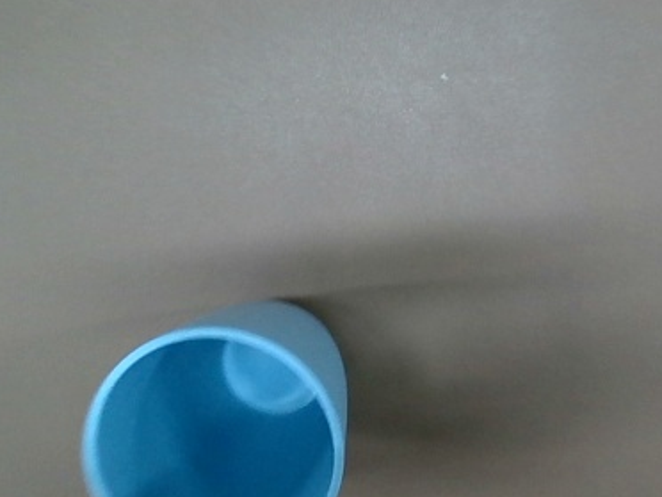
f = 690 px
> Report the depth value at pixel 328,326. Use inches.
Roughly 12.6 in.
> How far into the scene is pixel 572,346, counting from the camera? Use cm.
30.9 cm, roughly.
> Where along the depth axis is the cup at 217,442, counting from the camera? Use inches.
Maybe 11.8 in.
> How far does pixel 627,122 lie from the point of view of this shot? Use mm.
Looks like 294 mm.
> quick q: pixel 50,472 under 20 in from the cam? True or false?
true
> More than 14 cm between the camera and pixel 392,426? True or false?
true
